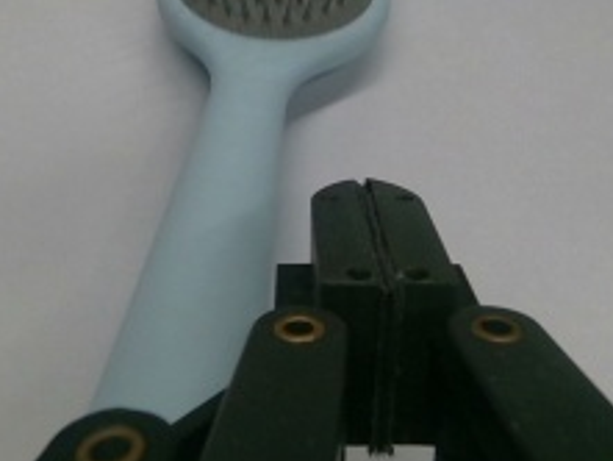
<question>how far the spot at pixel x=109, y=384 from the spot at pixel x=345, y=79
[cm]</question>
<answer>12.0cm</answer>
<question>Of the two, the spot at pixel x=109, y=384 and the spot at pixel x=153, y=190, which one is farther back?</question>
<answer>The spot at pixel x=153, y=190</answer>
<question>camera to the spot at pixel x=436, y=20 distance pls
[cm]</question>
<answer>20.1cm</answer>
